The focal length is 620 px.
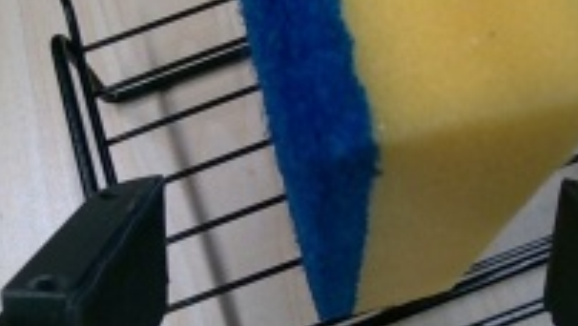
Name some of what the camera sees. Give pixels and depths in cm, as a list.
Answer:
- yellow-and-blue sponge (436, 44): 5.9 cm

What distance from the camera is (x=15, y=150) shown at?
0.226m

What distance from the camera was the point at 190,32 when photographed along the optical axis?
0.777 ft

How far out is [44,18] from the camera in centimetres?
24.9

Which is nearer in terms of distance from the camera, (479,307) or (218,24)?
(479,307)

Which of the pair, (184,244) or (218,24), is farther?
(218,24)

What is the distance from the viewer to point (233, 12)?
23.8cm

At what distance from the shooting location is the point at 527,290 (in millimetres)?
186

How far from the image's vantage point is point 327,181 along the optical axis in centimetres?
6.2

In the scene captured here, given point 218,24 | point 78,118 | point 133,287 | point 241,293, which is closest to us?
point 133,287

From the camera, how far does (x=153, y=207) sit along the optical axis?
95 millimetres

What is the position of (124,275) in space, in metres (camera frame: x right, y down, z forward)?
(-0.021, 0.015, 0.081)

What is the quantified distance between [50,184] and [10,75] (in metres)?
0.051

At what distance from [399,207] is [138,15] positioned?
19.3 centimetres

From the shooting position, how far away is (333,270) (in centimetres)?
9.8

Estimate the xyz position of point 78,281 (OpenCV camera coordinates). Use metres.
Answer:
(-0.024, 0.013, 0.070)

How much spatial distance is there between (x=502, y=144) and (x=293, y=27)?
0.079 ft

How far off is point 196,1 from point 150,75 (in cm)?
3.7
